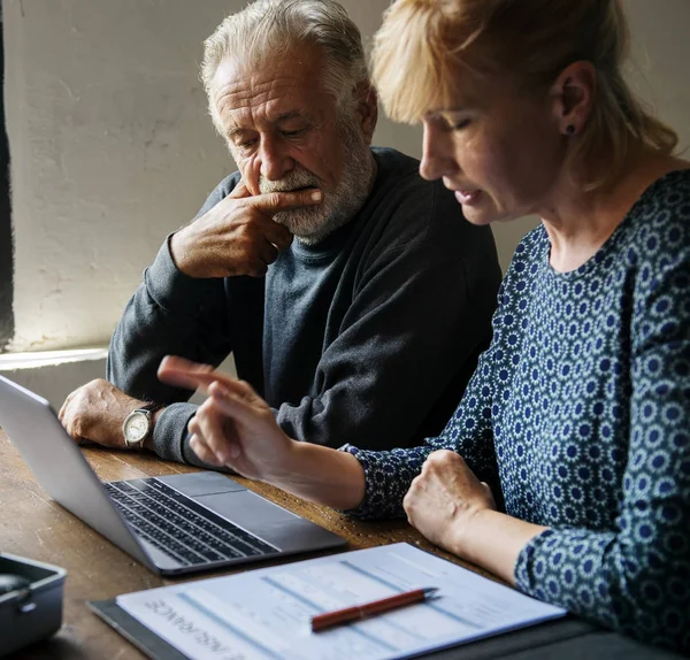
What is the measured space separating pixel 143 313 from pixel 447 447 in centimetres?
80

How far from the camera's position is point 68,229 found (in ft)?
8.01

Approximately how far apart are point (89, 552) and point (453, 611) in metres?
0.43

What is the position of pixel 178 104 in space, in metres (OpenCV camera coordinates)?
(-0.44, -0.60, 2.55)

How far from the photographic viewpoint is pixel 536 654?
82 centimetres

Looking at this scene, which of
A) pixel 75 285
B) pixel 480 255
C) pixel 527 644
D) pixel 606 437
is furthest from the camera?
pixel 75 285

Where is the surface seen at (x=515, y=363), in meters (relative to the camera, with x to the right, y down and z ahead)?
(0.22, 0.04, 1.27)

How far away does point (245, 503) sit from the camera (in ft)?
4.21

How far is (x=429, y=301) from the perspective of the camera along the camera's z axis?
1568mm

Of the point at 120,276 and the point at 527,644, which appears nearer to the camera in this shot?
the point at 527,644

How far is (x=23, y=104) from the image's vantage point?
2.33 meters

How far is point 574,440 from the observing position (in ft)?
3.53

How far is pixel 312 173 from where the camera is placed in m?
1.75

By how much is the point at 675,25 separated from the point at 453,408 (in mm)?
1772

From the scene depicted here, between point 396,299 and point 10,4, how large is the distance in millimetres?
1325

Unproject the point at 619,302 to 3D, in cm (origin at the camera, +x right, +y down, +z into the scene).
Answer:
(30, -3, 104)

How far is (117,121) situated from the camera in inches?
96.9

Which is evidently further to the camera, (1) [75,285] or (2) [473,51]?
(1) [75,285]

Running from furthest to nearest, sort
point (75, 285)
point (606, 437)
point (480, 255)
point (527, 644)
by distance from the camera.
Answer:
point (75, 285) > point (480, 255) > point (606, 437) > point (527, 644)

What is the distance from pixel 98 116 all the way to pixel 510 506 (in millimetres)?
1632

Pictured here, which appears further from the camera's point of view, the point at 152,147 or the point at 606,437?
the point at 152,147

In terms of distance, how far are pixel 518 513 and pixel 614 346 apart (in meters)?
0.30

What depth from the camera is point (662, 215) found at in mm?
1021
